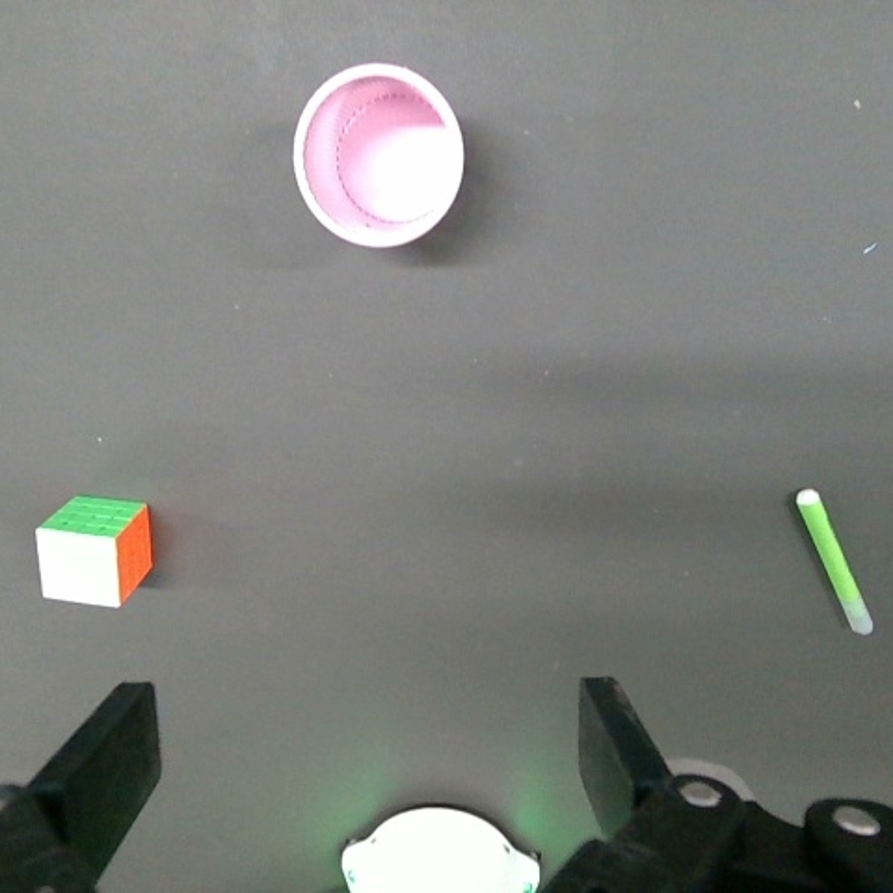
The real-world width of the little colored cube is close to 8.4 cm.
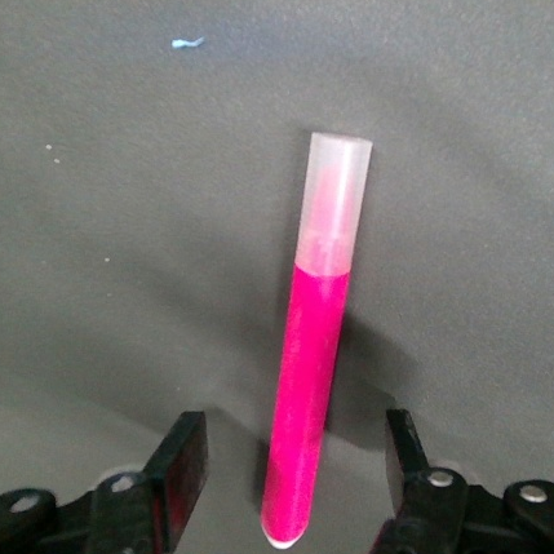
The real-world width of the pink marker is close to 1.5 cm.
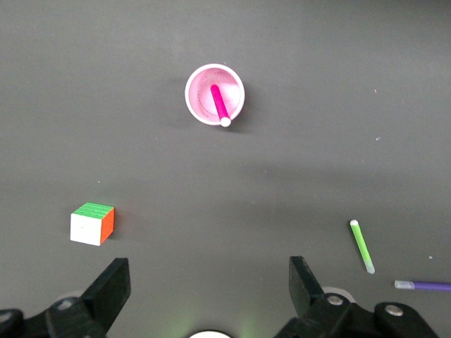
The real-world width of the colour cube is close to 8.4 cm.
